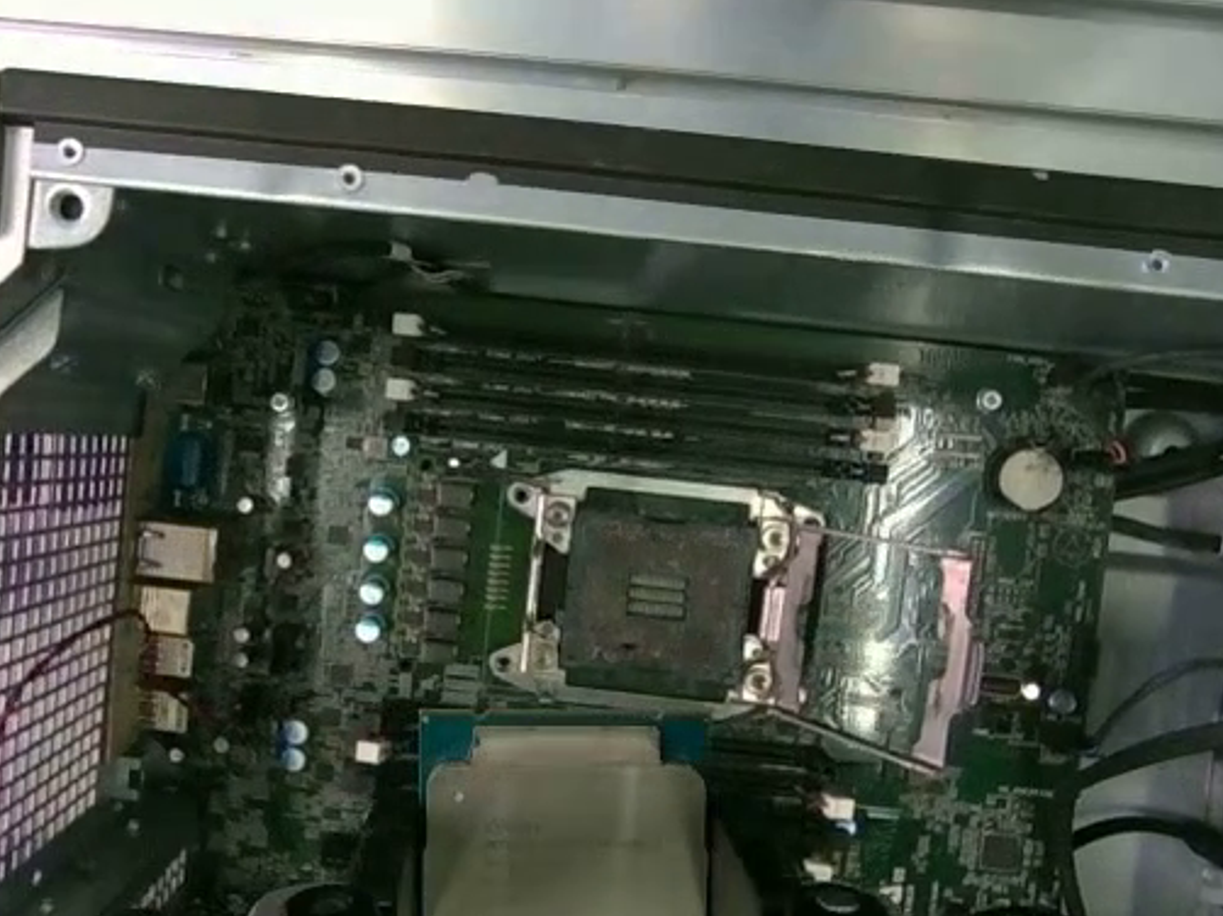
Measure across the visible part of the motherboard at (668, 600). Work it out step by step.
Real size ~ 30.4 cm
Edges: (144, 589), (1097, 609)
Size in pixels = sqrt((1097 - 144)**2 + (609 - 589)**2) = 953 px
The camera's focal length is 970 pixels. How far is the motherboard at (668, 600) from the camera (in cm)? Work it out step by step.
Depth = focal length * real size / size in pixels = 970 * 30.4 / 953 = 30.9 cm
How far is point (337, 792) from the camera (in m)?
0.322
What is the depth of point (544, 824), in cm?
14.8
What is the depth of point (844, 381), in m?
0.309
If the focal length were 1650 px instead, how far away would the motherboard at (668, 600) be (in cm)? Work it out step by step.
Depth = focal length * real size / size in pixels = 1650 * 30.4 / 953 = 52.6 cm
